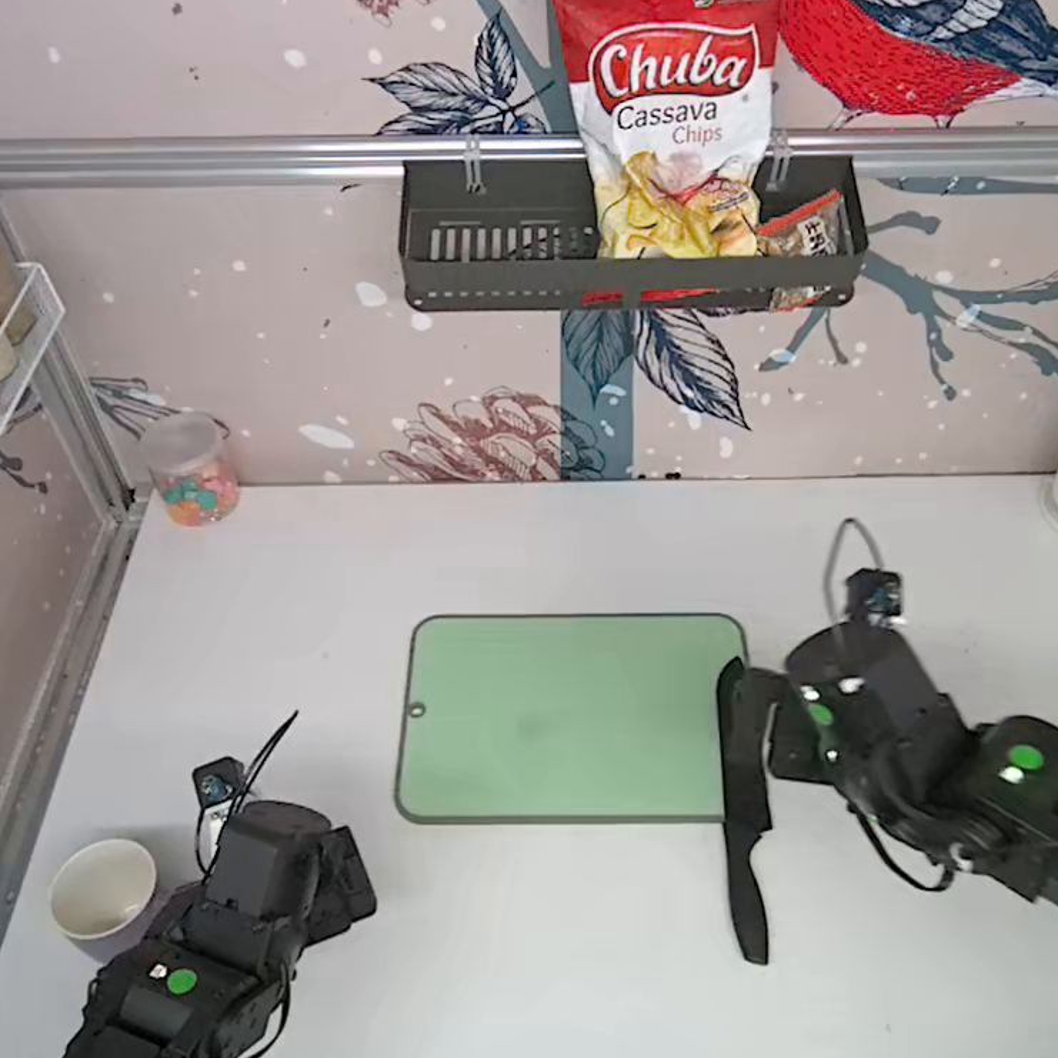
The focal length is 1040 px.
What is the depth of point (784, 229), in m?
0.885
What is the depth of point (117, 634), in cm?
112.4
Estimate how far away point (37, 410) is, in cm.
112.4
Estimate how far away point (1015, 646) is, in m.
1.076
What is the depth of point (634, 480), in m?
1.282
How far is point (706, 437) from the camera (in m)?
1.249
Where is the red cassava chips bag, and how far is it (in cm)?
(671, 72), 80.5 cm
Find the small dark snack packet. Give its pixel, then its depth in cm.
(815, 230), 86.9 cm
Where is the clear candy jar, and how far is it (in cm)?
(196, 479), 118.0 cm
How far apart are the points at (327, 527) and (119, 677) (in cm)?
29.1
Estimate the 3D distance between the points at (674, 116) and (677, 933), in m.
0.681
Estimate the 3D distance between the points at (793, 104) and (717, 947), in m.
0.744
